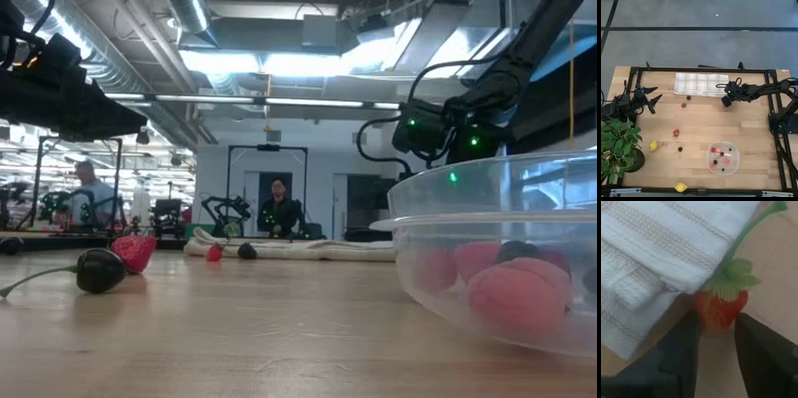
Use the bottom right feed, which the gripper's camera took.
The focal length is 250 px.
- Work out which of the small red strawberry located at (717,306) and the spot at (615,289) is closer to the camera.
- The spot at (615,289).
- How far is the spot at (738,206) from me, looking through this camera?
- ~93 millimeters.
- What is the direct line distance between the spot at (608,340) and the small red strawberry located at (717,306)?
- ~45 millimeters.
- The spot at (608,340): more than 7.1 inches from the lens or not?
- No.
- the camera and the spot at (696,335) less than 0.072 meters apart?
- No.
